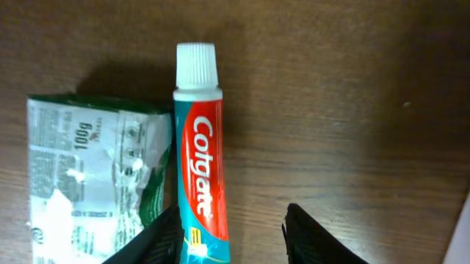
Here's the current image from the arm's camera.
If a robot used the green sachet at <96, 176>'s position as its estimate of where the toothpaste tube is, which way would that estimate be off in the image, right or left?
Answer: left
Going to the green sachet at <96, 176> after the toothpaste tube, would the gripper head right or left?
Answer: left
